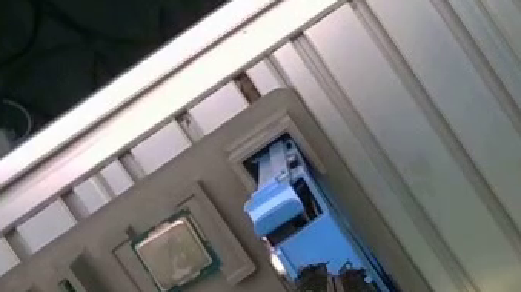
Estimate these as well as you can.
How wide is the processor chip located at (174, 254) where the fingers would close on it, in inches? Just the number.
Answer: 1.3
